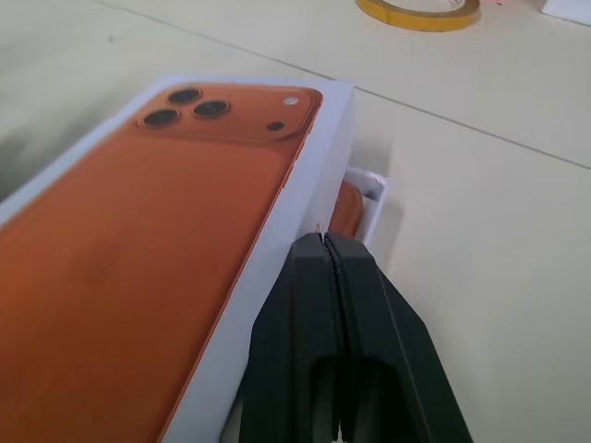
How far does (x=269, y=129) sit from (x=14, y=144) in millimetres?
162

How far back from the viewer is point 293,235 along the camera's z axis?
94 millimetres

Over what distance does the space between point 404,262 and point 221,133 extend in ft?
0.289

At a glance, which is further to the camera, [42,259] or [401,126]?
[401,126]

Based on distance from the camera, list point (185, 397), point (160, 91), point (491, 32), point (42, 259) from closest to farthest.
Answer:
point (185, 397) → point (42, 259) → point (160, 91) → point (491, 32)

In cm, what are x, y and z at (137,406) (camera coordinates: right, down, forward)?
(-2.9, 3.5, 6.8)

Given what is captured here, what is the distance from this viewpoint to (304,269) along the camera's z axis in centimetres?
7.8

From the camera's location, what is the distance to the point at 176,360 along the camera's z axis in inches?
2.87

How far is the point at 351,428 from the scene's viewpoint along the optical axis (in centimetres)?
6.4

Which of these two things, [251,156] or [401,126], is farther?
[401,126]

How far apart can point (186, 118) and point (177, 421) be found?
0.101 m

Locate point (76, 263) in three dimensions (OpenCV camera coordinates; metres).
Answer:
(-0.054, 0.011, 0.091)

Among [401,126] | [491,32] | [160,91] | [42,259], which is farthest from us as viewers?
[491,32]

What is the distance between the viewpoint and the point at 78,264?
9.1 cm

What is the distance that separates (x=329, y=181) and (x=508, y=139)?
0.471 ft

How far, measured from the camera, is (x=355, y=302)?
0.067m

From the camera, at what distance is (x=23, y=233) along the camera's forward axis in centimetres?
10.0

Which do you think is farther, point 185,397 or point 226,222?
point 226,222

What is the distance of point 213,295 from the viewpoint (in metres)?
0.082

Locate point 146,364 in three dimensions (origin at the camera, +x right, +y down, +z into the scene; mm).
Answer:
(-29, 29, 73)

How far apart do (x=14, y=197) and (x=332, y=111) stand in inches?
4.23

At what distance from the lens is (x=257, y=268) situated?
87mm
